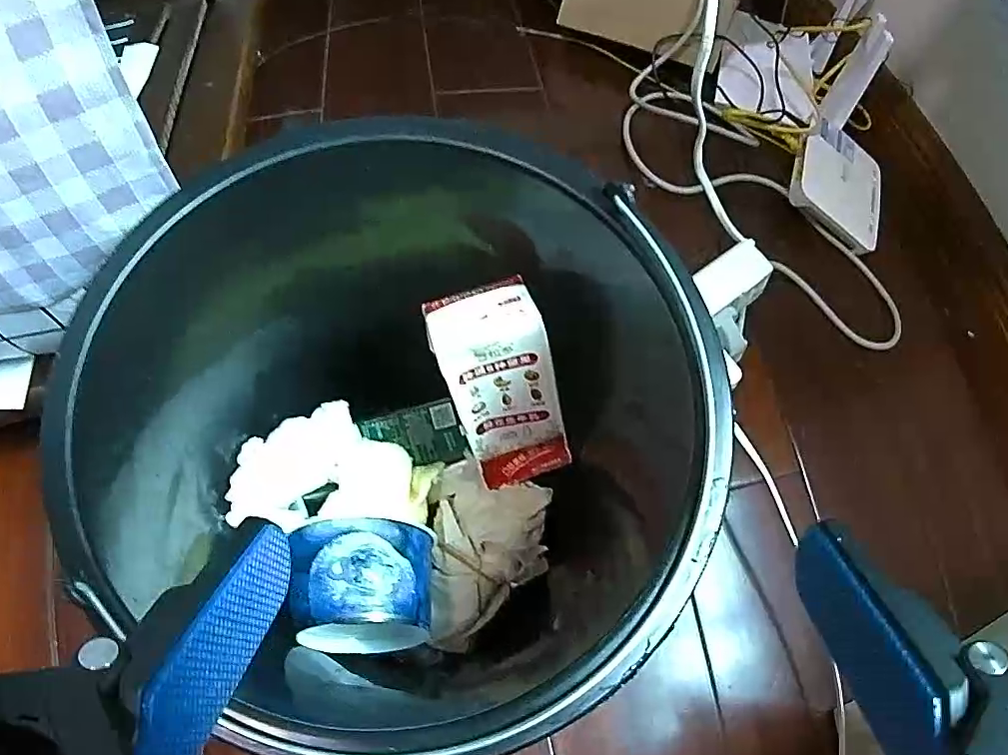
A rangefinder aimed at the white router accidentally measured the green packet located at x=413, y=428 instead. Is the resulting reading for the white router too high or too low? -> Too low.
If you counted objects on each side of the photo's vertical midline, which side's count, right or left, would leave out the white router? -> Left.
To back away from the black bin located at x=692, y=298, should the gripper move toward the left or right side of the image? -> Left.
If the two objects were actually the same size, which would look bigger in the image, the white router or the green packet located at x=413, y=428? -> The green packet.
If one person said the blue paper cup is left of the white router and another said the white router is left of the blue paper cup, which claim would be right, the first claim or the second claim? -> The first claim.
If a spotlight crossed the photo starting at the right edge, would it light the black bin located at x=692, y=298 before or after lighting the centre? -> Before.
